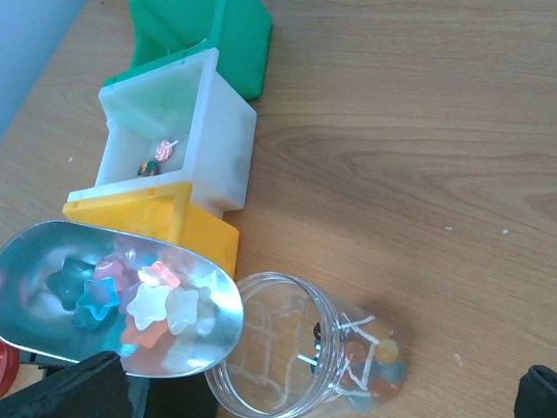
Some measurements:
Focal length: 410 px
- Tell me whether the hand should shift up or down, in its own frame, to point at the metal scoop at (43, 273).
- Down.
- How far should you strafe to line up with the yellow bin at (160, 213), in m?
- Left 0.123 meters.
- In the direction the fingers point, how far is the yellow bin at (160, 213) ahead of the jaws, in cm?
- 20.3 centimeters.
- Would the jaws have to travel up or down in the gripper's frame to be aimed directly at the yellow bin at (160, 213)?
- Down.
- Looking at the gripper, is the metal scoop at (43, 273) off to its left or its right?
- Left.
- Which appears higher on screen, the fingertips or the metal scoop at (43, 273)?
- The metal scoop at (43, 273).
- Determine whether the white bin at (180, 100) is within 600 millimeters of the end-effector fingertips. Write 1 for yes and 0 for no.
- 1
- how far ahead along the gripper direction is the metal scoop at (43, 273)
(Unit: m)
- 0.087 meters.
